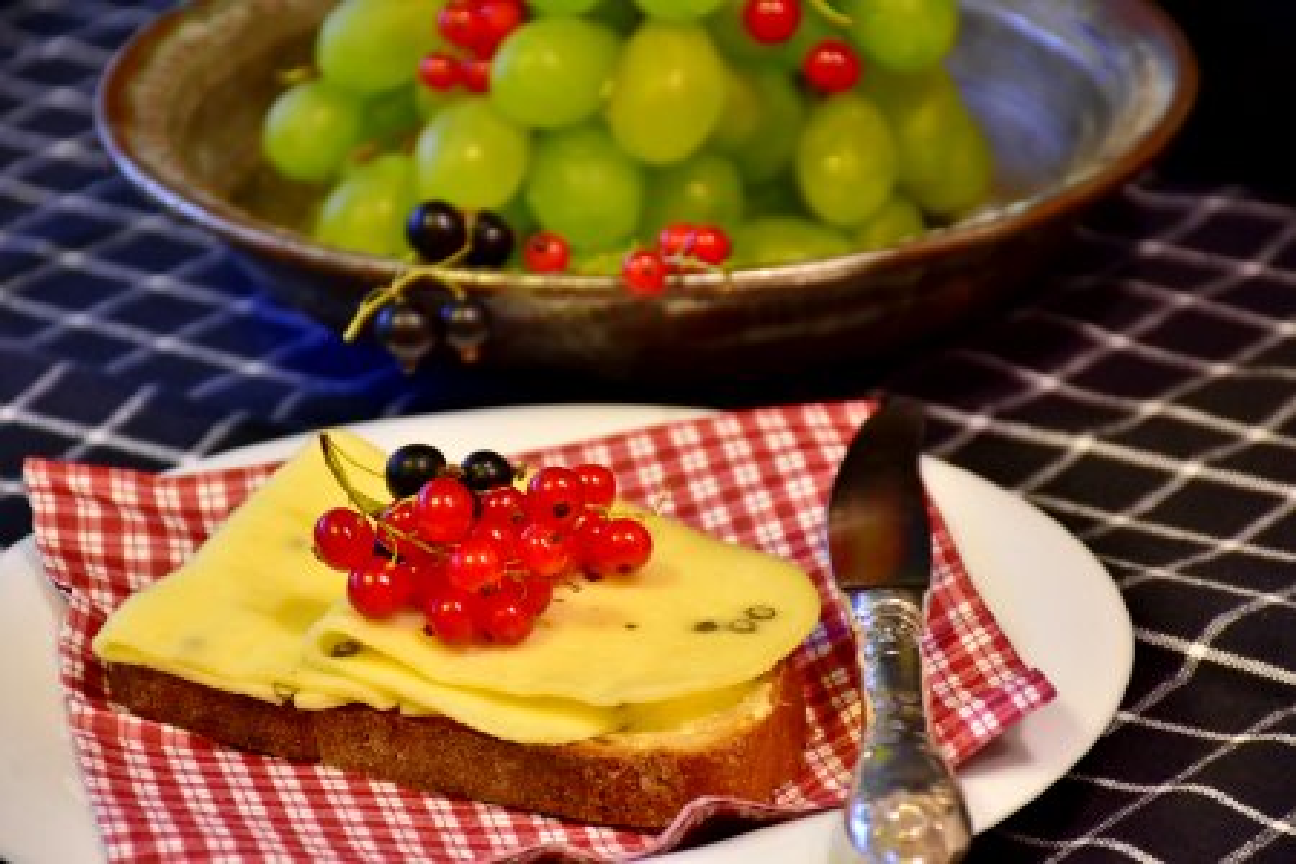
(1) Checking: how far is the bread crust at x=499, y=764 from my camera right now?
Solution: 57.0 cm.
(2) Checking: how far is the green grape at x=934, y=139 from my camera right now?
Solution: 74.1 cm.
(3) Checking: how far is the cheese slice at x=476, y=686 from my camera right now?
Solution: 56.6 cm.
(4) Checking: how far is the bunch of red currants at x=479, y=542 from my camera right now?
Solution: 57.2 cm.
(5) Checking: how far is the open-faced sandwich at x=476, y=635 from my camera right now?
Solution: 57.1 cm.
(6) Checking: how far is the currant stem at x=398, y=292 from my camera right now?
Solution: 67.7 cm.
